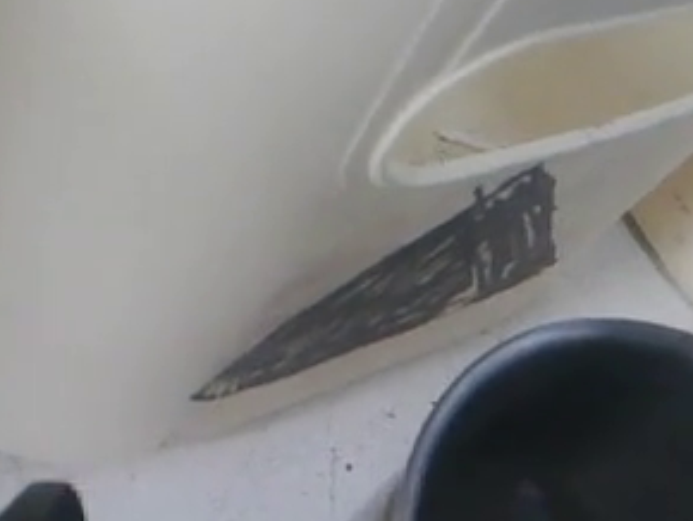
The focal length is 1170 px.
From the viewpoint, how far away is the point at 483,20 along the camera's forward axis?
0.11m

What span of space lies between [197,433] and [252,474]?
19mm

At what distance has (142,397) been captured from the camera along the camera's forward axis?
0.17 m

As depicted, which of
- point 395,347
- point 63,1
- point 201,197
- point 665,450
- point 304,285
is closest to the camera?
point 63,1

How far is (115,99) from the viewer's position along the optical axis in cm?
11.3

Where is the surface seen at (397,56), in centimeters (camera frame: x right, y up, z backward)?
(0.5, 1.9, -11.0)

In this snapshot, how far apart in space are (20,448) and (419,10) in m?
0.12

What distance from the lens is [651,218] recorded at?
282mm

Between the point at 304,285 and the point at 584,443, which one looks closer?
the point at 304,285

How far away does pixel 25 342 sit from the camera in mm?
159

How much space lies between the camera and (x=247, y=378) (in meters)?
0.18

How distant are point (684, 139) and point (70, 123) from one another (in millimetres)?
108

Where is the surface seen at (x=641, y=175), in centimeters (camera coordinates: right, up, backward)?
(4.8, 1.4, -19.6)

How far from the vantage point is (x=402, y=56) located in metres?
0.11

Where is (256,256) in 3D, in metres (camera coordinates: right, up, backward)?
(-0.011, 0.000, -0.141)

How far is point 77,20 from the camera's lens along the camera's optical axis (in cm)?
10.7

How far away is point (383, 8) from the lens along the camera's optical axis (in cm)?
10.3

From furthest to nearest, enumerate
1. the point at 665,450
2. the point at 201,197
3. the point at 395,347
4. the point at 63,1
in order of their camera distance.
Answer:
1. the point at 395,347
2. the point at 665,450
3. the point at 201,197
4. the point at 63,1

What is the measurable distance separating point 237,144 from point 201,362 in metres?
0.06

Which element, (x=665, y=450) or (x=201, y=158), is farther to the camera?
(x=665, y=450)
